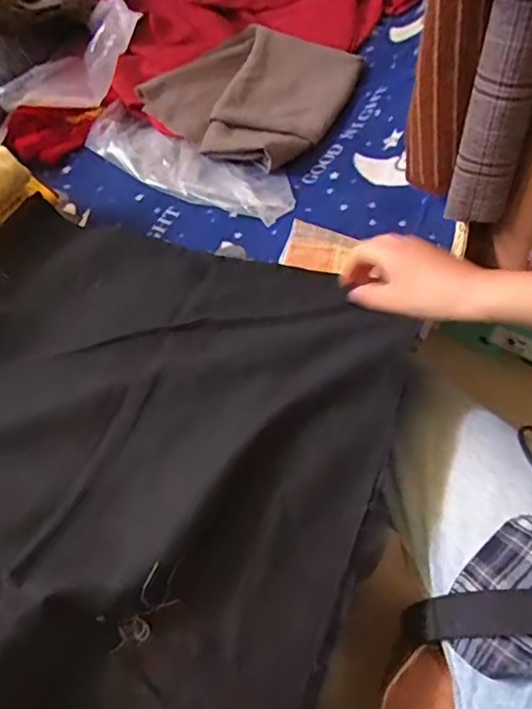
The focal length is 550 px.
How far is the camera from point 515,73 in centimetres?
48.4

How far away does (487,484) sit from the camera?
18.71 inches

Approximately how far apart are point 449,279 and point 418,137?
0.247 metres

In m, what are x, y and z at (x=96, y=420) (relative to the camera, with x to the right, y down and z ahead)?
(-0.149, 0.058, 0.485)

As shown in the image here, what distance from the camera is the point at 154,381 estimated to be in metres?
0.512

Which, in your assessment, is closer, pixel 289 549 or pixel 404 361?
pixel 289 549

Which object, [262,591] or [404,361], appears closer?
[262,591]

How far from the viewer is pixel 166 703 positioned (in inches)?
15.30

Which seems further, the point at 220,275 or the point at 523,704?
the point at 220,275

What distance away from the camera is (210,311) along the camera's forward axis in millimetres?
614

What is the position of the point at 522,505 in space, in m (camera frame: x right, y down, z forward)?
(0.208, 0.122, 0.449)

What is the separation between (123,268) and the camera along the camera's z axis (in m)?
0.611

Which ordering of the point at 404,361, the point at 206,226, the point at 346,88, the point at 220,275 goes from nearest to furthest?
1. the point at 404,361
2. the point at 220,275
3. the point at 206,226
4. the point at 346,88

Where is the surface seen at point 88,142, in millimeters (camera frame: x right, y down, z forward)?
(-260, -310, 807)

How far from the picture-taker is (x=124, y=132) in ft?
2.670

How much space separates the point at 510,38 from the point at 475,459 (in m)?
0.360

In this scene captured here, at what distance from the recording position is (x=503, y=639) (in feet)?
1.315

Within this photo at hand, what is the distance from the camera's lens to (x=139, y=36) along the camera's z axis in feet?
2.782

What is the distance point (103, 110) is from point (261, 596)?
71.4 centimetres

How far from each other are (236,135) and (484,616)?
2.105ft

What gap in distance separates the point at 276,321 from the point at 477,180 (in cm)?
25.5

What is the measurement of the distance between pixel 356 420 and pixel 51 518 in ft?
0.879

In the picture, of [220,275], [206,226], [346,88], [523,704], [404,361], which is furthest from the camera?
[346,88]
